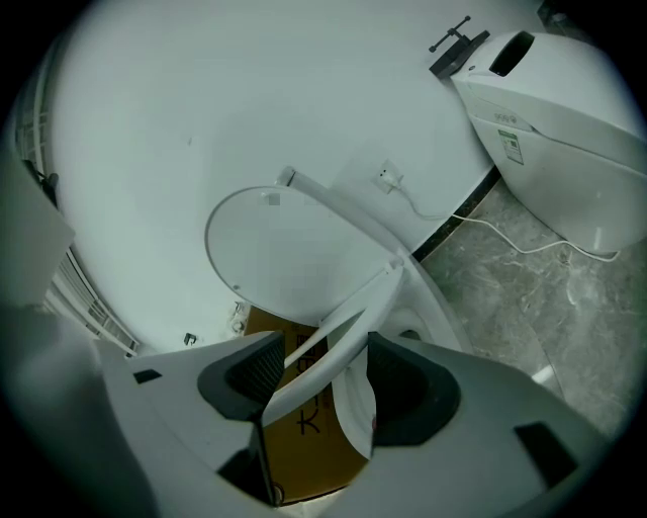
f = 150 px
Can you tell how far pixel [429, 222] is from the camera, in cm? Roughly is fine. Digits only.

55

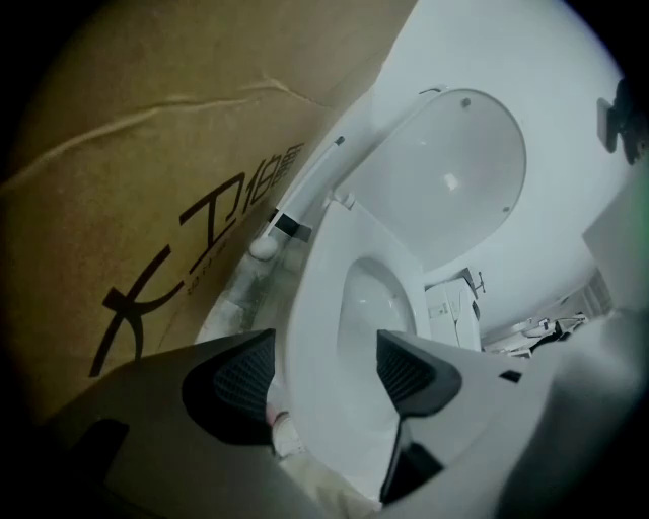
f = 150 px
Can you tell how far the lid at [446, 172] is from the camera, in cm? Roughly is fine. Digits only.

22

